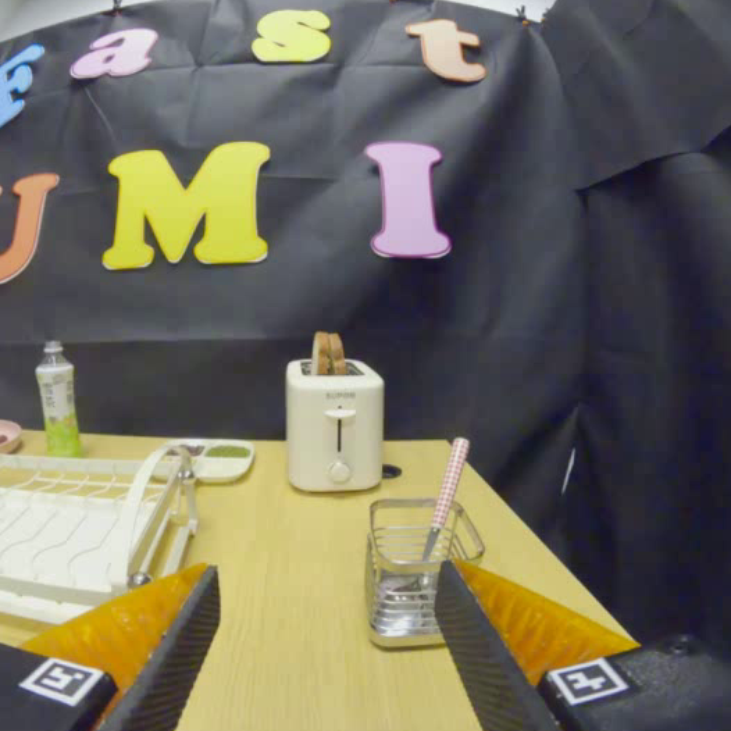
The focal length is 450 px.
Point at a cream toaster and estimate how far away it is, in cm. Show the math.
Pixel: (331, 403)
Edges: (286, 425), (382, 425)
Apparent span = 382 - 286 = 96 px
True span ≈ 12.5 cm
Distance from the camera = focal length * true span / apparent span = 450 * 12.5 / 96 = 58.6 cm
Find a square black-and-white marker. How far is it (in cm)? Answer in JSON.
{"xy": [60, 681], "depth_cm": 5.7}
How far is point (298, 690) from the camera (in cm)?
23.5
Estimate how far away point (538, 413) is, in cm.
98.0
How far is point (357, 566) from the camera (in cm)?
41.1
